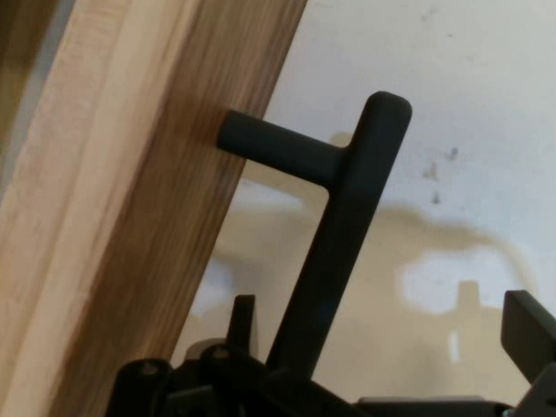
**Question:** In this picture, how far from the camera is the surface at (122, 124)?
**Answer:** 12.8 cm

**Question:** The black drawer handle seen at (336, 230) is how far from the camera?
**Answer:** 16.9 cm

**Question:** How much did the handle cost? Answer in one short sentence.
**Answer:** The photo can't show what the handle cost, so I can't tell.

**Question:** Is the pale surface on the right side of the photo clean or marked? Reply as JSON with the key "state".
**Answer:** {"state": "marked"}

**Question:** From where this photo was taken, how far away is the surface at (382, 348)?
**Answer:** 23.1 cm

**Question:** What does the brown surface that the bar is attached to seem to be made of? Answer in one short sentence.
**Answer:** It seems to be made of wood.

